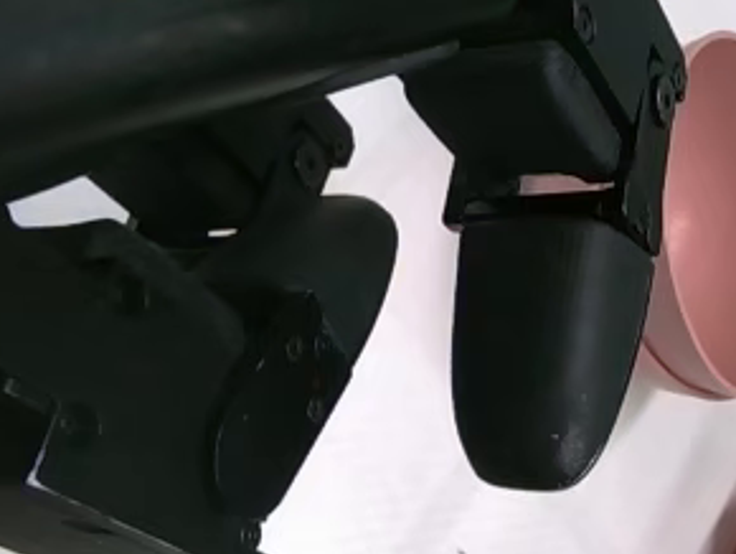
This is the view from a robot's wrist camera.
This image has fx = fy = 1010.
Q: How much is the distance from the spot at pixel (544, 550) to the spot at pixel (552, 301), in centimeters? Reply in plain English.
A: Between the spot at pixel (544, 550) and the spot at pixel (552, 301), the distance is 23.4 cm.
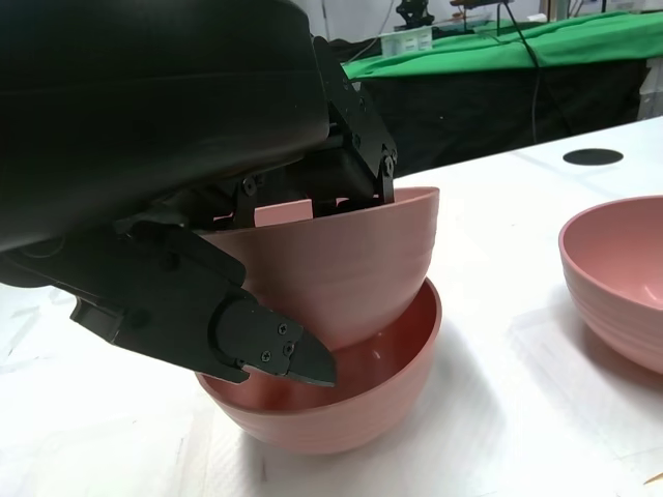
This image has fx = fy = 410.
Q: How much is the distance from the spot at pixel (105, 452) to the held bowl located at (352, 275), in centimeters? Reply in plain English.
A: Between the spot at pixel (105, 452) and the held bowl located at (352, 275), the distance is 19.2 cm.
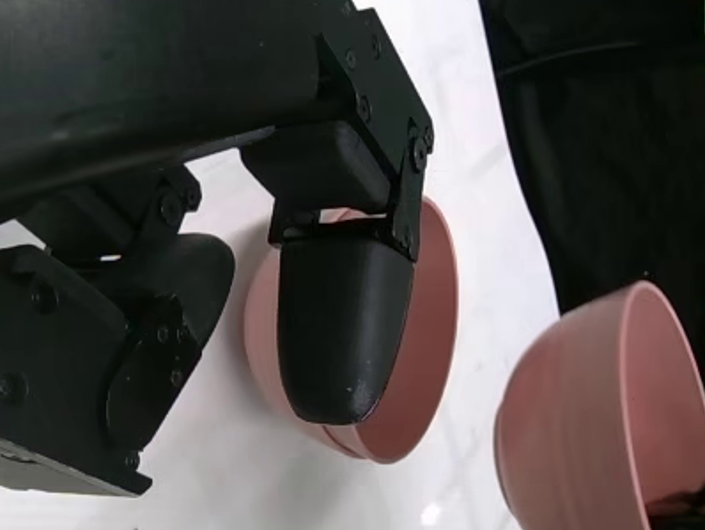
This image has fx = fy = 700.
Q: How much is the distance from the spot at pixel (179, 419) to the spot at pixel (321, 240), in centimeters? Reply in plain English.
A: Between the spot at pixel (179, 419) and the spot at pixel (321, 240), the distance is 18.3 cm.
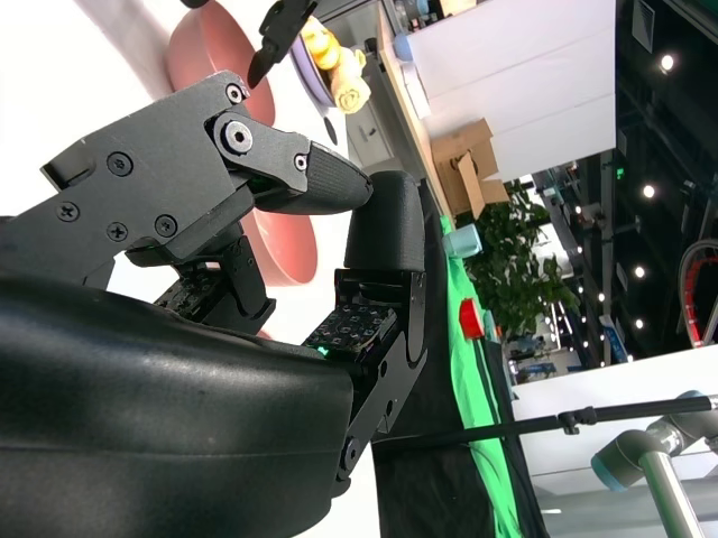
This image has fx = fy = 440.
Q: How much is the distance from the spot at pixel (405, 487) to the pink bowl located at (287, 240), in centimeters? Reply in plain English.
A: Between the spot at pixel (405, 487) and the pink bowl located at (287, 240), the distance is 64.7 cm.
